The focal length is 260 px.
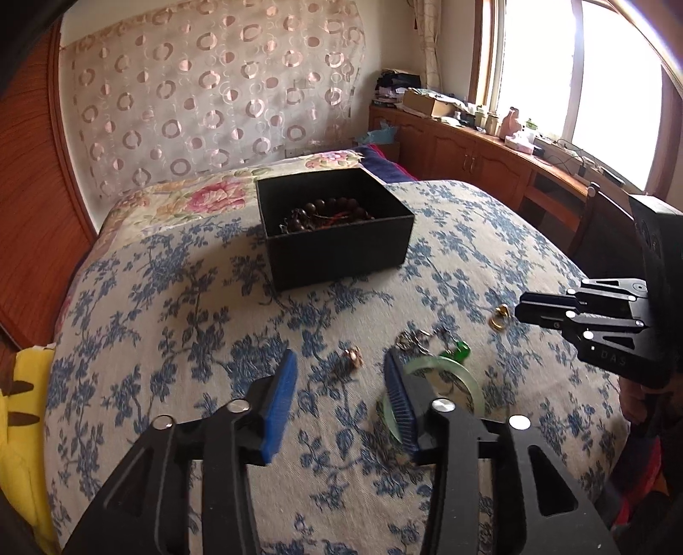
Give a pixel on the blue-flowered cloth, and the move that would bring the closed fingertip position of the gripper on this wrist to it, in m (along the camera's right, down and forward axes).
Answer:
[170, 308], offset (-0.159, -0.019, 0.077)

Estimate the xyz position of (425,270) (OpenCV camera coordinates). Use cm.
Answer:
(8.4, -2.0, 25.3)

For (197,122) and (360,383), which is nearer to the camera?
(360,383)

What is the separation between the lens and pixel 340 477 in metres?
0.12

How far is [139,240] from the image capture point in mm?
285

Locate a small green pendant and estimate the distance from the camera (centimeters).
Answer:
(459,350), 17.9 centimeters

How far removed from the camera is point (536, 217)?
121.2cm

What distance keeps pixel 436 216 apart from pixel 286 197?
0.662 ft

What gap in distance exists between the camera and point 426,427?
0.223ft

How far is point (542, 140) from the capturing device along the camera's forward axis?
1037mm

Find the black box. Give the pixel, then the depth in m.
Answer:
(337,230), 0.200 m

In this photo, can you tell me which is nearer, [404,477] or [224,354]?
[404,477]

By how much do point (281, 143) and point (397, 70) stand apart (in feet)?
3.78

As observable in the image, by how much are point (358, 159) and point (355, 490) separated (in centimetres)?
143.6

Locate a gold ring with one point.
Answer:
[498,319]

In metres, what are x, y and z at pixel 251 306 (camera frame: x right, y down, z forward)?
(-0.076, 0.013, 0.214)

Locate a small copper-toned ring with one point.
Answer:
[354, 357]

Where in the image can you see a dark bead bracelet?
(328, 211)

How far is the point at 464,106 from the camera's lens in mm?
1331

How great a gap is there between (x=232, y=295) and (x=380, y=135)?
1.85m

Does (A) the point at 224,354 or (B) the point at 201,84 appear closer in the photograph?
(A) the point at 224,354

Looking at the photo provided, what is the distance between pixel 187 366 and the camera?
169 mm

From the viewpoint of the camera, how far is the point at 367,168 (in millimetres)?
1218
